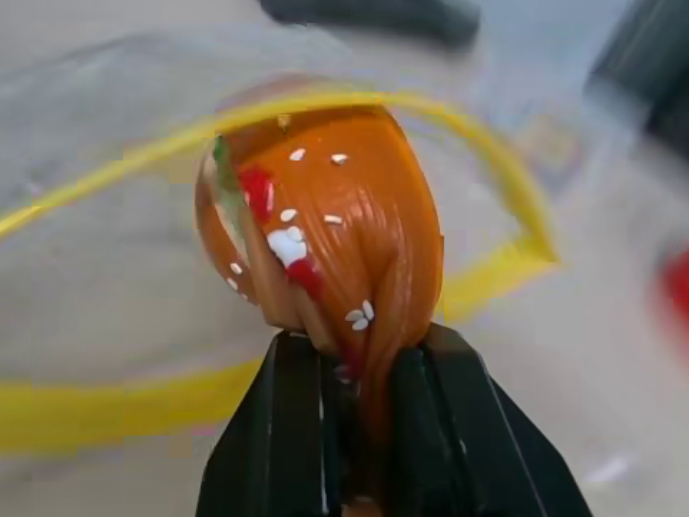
- the spot at pixel (398, 308) z distance from camera: 3 inches.
- the spot at pixel (406, 26) to the spot at pixel (252, 271) depth separation: 15 inches.
- the spot at pixel (311, 229) depth (from camera): 3 inches.
- the spot at pixel (367, 466) depth (from camera): 3 inches.
